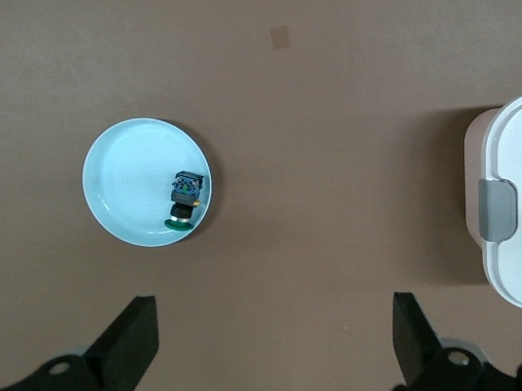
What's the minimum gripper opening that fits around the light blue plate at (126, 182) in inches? 7.4 in.
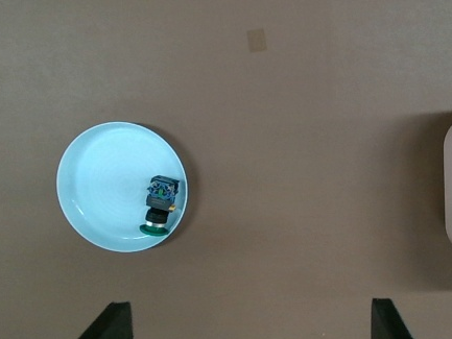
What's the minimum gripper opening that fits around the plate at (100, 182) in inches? 7.4 in.
